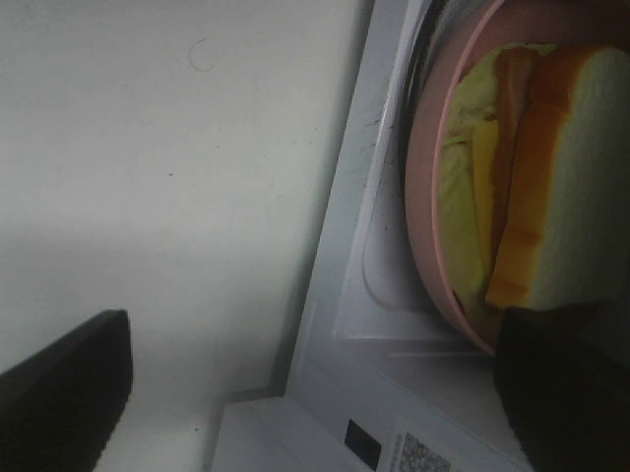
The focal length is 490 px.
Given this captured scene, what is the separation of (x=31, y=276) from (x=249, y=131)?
0.391ft

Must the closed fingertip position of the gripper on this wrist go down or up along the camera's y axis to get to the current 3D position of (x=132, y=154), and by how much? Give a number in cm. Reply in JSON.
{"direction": "up", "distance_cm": 5.9}

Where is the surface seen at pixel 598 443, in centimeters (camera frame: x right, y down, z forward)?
(4.8, 3.9, 8.4)

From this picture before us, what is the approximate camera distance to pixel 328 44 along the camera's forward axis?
26.9 cm

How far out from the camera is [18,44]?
19.6 cm

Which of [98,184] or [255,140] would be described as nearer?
[98,184]

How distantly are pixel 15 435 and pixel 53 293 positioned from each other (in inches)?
6.28

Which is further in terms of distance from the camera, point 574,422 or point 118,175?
point 118,175

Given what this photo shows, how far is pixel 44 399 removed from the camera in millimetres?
83

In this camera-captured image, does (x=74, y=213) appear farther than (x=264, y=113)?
No

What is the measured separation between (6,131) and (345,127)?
0.543ft

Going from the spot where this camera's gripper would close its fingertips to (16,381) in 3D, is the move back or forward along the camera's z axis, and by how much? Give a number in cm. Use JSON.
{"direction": "back", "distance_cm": 3.7}

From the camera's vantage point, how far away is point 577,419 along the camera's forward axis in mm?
90

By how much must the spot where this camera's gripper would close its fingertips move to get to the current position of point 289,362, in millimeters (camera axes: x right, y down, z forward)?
(-15, 55, 172)

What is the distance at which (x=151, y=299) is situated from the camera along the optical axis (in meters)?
0.24

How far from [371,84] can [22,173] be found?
16.6 centimetres

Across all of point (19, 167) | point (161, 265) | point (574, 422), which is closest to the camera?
point (574, 422)

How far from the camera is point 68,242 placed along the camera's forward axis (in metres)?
0.22

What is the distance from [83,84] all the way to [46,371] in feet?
0.52

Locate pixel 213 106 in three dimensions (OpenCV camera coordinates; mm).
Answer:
(-50, -54, 242)

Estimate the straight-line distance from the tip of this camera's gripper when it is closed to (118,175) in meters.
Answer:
0.14

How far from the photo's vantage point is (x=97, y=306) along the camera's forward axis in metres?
0.23

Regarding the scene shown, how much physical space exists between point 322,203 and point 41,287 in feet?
0.48

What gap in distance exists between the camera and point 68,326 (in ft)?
0.73

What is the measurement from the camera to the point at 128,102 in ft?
0.73

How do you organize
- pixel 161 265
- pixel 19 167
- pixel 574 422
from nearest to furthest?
pixel 574 422 < pixel 19 167 < pixel 161 265

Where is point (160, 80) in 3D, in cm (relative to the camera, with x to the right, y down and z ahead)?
(-7.1, -6.3, 22.7)
